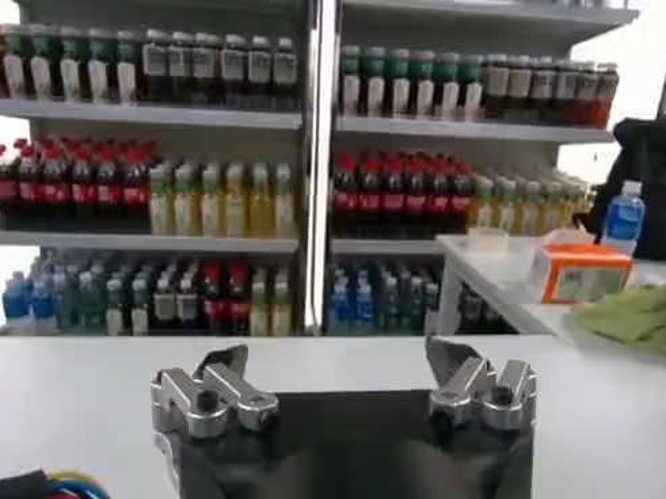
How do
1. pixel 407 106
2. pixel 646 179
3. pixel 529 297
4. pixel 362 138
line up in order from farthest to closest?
pixel 362 138 → pixel 407 106 → pixel 646 179 → pixel 529 297

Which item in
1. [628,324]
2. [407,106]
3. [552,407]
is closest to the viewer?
[552,407]

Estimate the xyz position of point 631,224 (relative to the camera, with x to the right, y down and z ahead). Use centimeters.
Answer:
(59.5, -5.0, 89.3)

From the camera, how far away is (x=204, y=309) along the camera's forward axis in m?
1.39

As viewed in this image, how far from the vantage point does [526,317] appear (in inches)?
30.09

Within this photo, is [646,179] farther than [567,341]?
Yes

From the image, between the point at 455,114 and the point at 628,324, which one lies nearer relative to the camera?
the point at 628,324

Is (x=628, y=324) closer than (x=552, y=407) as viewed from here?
No

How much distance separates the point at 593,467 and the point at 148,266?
1.38m

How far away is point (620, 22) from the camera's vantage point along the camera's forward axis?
1.34m

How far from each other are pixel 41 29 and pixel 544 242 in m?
1.35

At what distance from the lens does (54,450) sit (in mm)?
389

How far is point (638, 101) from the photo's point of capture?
1.83 meters

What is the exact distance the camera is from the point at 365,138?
1.59 metres

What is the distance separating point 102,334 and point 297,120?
2.898ft

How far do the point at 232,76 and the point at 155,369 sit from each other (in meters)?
0.97

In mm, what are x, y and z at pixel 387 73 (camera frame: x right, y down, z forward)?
(157, -506, 1304)

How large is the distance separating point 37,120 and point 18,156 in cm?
31.3

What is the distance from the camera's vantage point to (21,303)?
1318 millimetres

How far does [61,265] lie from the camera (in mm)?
1451

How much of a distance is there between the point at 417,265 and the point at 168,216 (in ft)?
2.75

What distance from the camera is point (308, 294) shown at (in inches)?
49.89

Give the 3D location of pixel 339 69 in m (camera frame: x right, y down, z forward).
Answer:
(0.019, -0.500, 1.259)
